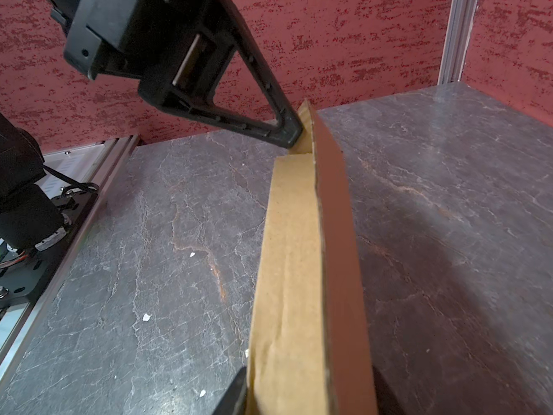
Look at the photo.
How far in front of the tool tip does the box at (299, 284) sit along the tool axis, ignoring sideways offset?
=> 2 centimetres
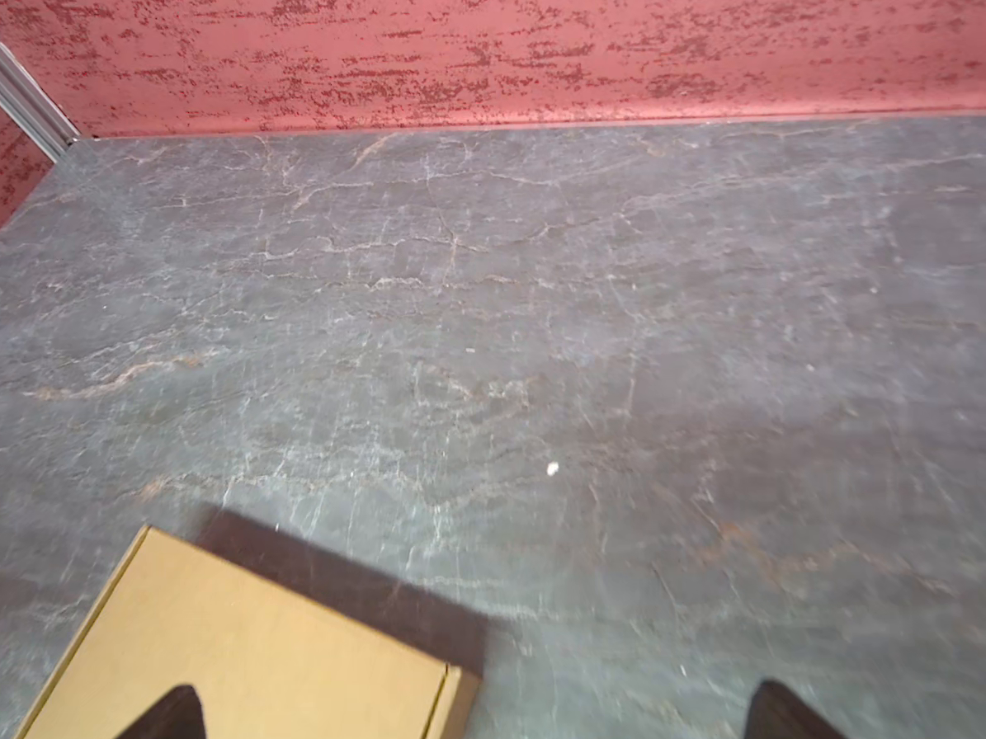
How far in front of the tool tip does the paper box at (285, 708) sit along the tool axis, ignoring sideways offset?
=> 10 centimetres
